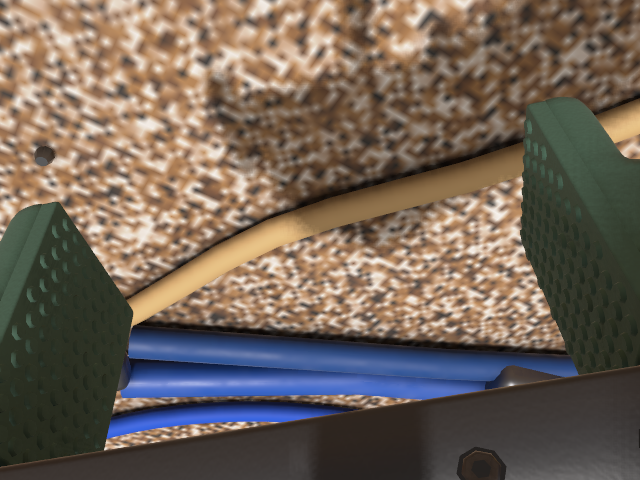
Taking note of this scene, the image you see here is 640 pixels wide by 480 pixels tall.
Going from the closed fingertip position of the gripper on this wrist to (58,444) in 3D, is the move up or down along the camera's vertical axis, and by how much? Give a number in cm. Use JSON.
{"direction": "down", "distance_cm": 4.1}

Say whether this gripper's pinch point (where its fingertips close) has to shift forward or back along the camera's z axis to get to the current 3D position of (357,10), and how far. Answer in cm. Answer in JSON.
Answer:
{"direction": "forward", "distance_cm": 13.3}

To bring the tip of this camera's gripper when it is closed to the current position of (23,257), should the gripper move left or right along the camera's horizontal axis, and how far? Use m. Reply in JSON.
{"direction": "left", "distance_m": 0.052}

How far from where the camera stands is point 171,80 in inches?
11.13

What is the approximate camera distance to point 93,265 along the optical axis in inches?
5.18

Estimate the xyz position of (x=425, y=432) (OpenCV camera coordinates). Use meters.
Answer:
(0.011, 0.021, 0.064)

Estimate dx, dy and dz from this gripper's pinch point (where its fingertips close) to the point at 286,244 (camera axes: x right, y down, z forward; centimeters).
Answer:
(-1.7, 0.7, 23.0)

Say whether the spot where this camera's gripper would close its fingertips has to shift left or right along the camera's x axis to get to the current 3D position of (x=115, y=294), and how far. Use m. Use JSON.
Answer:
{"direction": "left", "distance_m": 0.045}

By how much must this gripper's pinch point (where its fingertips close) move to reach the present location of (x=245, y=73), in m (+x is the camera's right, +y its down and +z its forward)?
(-0.032, -0.075, 0.151)

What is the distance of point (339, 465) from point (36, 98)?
0.909ft

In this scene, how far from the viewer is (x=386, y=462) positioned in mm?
62

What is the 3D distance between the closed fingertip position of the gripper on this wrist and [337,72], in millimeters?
172

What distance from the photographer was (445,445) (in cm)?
6.2

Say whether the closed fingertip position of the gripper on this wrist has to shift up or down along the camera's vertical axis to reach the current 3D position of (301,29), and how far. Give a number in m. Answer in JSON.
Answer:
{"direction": "up", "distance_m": 0.091}

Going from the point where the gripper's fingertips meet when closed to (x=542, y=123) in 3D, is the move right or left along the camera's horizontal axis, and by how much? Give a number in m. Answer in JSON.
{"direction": "right", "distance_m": 0.044}

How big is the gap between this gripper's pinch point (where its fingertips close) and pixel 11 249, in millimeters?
58

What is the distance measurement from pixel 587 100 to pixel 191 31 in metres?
0.20

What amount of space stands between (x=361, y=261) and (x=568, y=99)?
0.881 feet

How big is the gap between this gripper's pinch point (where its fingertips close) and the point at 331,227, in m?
0.20

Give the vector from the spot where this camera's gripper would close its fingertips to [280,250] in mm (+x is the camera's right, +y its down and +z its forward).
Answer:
(-21, 11, 233)
